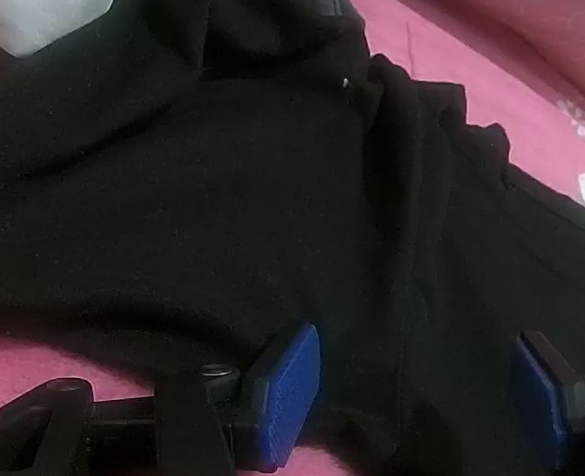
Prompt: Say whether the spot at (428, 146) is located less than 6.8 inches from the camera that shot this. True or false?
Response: false

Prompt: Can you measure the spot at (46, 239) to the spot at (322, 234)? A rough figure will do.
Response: 3 inches

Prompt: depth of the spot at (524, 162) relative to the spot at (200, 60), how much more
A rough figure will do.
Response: 8 inches

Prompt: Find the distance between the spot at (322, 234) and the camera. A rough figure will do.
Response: 7 inches

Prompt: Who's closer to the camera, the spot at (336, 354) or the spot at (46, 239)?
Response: the spot at (46, 239)

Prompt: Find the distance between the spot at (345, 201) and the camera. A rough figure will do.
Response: 8 inches

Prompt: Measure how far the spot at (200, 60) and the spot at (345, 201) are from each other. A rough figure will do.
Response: 2 inches

